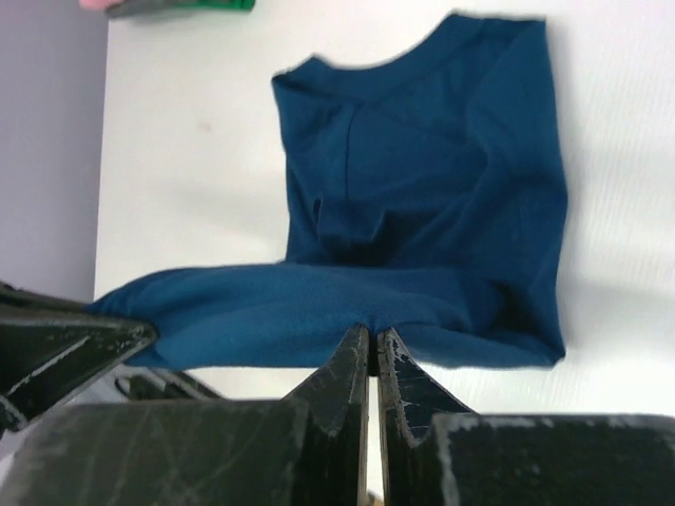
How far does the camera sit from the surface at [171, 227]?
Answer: approx. 0.564 m
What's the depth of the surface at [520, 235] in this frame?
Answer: approx. 0.279 m
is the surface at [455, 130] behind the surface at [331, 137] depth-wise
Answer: nope
